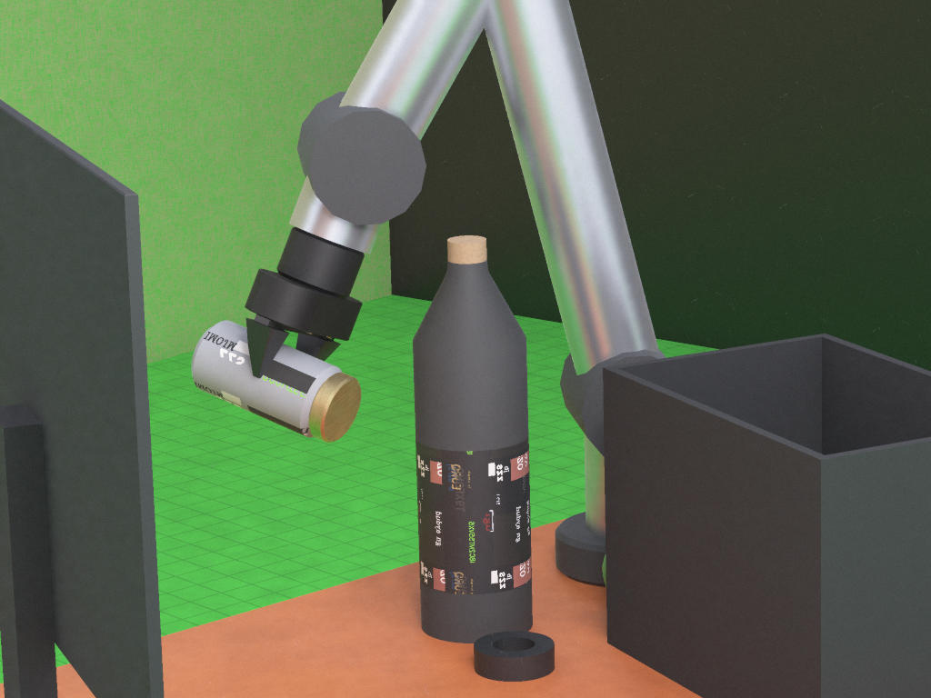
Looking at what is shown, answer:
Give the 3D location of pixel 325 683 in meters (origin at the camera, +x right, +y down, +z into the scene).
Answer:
(-0.105, 0.251, 2.384)

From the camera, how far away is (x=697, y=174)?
19.069ft

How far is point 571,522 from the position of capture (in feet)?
8.687

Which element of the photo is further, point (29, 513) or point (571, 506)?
point (571, 506)

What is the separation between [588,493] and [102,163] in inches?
126.78

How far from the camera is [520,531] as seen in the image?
246.0cm

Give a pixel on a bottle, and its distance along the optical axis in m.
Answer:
(472,455), 2.426 m

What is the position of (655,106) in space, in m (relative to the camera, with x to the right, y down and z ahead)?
(0.351, -0.446, 5.843)

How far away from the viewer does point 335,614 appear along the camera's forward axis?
253.9 centimetres

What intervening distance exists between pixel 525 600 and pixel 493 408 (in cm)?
16.3

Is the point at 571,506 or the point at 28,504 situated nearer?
the point at 28,504

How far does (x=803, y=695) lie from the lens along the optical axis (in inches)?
86.77

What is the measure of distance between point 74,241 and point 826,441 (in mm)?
791

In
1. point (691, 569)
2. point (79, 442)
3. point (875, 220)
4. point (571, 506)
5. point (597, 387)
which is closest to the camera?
point (79, 442)

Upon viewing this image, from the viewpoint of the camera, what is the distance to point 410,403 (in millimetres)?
5537

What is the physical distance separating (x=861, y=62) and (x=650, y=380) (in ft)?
10.527

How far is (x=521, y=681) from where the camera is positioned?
2376 mm

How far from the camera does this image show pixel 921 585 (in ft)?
7.229
